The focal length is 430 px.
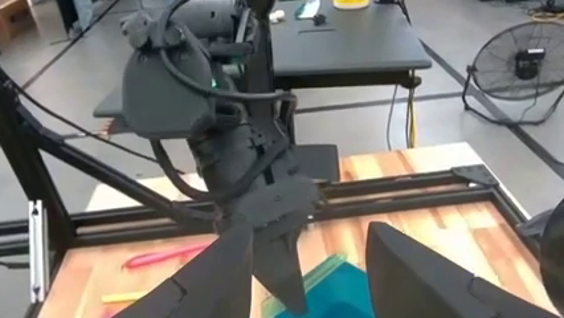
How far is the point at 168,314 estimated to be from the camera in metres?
0.06

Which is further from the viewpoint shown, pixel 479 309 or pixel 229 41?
pixel 229 41

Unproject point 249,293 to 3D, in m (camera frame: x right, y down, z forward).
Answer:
(-0.007, 0.030, 0.094)

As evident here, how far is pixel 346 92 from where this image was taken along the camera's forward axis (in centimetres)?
312.9

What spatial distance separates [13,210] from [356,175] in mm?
2191

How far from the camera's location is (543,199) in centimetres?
199.9

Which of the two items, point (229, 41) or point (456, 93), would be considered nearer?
point (229, 41)

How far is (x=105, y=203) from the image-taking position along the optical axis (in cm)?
80.6

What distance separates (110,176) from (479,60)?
94.02 inches

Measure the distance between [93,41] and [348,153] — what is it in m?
3.69

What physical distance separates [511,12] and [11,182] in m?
4.64

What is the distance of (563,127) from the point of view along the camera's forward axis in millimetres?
2497

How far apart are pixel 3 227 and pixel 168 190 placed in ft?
0.98

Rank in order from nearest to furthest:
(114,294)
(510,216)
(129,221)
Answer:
(114,294) < (510,216) < (129,221)

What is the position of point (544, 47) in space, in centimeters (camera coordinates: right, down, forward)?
(146.2, -62.2, 242.1)

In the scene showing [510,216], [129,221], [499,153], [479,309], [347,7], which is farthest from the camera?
[499,153]

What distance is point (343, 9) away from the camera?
1.27m

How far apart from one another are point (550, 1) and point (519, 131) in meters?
2.69

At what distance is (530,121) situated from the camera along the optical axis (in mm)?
2550

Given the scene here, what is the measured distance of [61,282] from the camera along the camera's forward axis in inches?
25.87

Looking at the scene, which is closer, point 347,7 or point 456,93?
point 347,7

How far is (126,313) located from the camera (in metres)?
0.06

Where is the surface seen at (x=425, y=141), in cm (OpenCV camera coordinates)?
(82.7, -10.2, 249.9)
